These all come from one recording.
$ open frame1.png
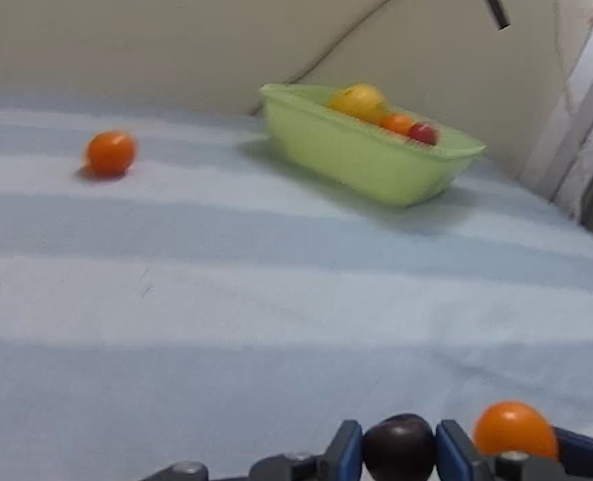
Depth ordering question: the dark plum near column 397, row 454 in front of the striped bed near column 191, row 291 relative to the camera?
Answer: Yep
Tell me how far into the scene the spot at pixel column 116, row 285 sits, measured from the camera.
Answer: Around 21.3cm
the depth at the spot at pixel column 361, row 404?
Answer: Around 18.9cm
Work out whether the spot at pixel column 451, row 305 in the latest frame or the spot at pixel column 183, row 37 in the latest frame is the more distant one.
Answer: The spot at pixel column 183, row 37 in the latest frame
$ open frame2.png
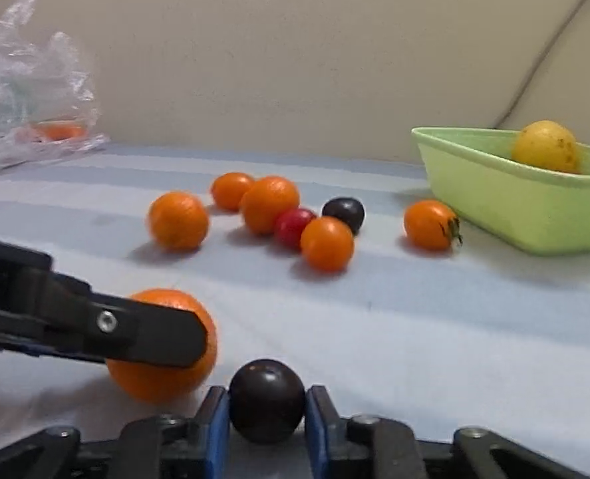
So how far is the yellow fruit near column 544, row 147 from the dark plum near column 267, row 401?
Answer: Around 33.1cm
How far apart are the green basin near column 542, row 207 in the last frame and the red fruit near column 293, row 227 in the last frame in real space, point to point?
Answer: Around 14.5cm
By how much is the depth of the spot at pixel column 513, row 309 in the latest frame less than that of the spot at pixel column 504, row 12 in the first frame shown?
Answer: 32.6cm
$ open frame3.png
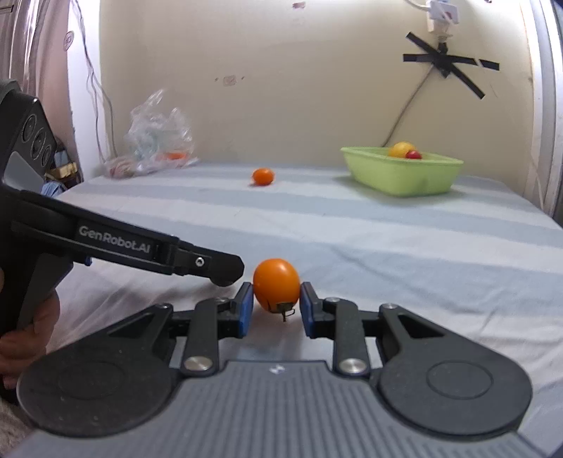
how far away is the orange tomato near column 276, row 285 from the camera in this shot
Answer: Around 12.7cm
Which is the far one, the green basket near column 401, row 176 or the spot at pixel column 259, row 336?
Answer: The green basket near column 401, row 176
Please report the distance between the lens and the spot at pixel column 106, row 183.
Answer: Around 55.8cm
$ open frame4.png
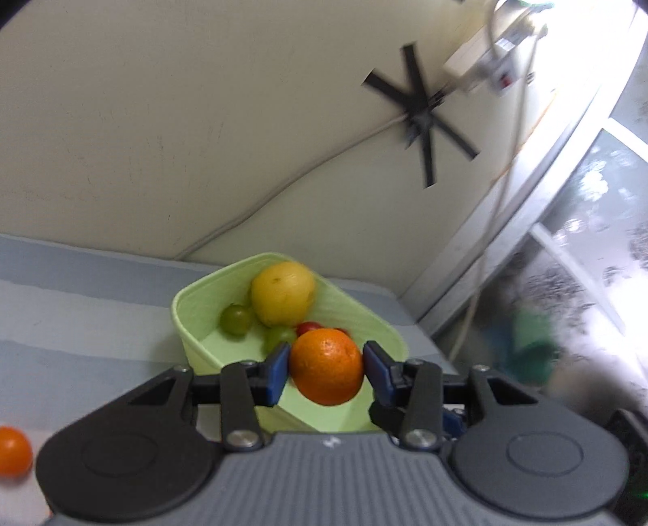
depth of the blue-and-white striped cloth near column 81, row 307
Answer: Around 17.6cm
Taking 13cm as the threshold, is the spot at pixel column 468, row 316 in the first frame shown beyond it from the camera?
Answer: Yep
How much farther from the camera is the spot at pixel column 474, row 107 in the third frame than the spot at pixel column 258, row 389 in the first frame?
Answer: 20.7cm
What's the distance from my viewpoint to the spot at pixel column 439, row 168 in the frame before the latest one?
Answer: Around 30.8cm
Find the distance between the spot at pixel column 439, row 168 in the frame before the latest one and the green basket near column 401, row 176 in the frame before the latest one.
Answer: Around 6.7cm
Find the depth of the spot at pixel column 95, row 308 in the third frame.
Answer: Around 15.9cm
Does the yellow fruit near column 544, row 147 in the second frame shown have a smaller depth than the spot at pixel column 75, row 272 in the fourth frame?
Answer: Nope
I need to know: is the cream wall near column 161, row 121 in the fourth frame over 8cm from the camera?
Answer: Yep
